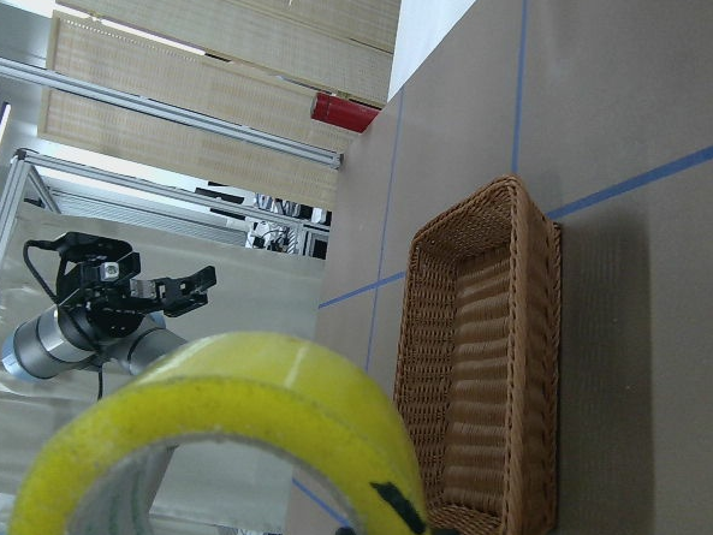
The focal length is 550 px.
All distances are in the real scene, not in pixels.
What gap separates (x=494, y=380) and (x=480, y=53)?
18.48 inches

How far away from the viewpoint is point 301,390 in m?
0.115

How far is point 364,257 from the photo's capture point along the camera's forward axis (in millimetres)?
1091

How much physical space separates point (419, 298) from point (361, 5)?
6.008 feet

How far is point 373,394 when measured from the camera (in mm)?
138

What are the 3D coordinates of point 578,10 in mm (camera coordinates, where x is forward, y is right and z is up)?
(575, 232, 268)

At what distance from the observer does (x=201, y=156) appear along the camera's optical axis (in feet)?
6.042

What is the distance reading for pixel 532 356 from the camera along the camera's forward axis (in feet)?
1.544

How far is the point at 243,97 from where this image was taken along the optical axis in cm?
179.2

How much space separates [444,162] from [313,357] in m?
0.721

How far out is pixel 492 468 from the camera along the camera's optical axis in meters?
0.535

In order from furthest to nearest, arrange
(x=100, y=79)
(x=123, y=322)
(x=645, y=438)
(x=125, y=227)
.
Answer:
(x=125, y=227), (x=100, y=79), (x=123, y=322), (x=645, y=438)

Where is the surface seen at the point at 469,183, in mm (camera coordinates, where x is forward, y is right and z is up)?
(733, 149, 111)

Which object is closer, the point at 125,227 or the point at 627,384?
the point at 627,384

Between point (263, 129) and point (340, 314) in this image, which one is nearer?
point (340, 314)

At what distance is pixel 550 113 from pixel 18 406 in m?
1.708

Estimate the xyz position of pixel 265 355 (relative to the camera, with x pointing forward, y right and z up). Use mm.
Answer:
(129, -21, -20)

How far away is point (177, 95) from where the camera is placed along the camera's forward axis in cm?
174.8

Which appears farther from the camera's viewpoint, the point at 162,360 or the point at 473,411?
the point at 473,411

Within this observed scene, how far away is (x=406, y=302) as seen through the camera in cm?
68.7

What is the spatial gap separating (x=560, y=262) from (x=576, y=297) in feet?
0.139

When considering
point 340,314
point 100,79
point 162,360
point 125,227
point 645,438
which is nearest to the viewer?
point 162,360

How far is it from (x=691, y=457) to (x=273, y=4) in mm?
2063
